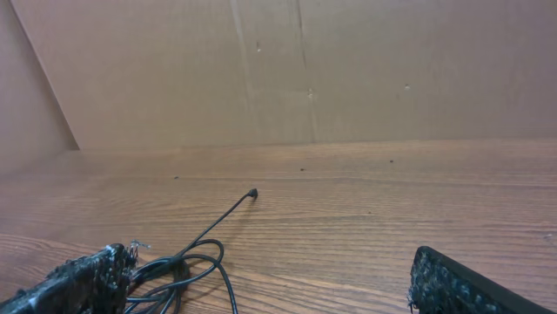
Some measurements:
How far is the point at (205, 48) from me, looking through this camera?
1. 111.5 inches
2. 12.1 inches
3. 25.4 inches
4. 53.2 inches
3
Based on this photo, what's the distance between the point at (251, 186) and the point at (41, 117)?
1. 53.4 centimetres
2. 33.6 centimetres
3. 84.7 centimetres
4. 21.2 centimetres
3
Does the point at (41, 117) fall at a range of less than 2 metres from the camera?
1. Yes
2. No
1
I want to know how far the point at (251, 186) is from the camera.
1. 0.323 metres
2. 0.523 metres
2
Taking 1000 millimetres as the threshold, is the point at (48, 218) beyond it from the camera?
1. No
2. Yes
1
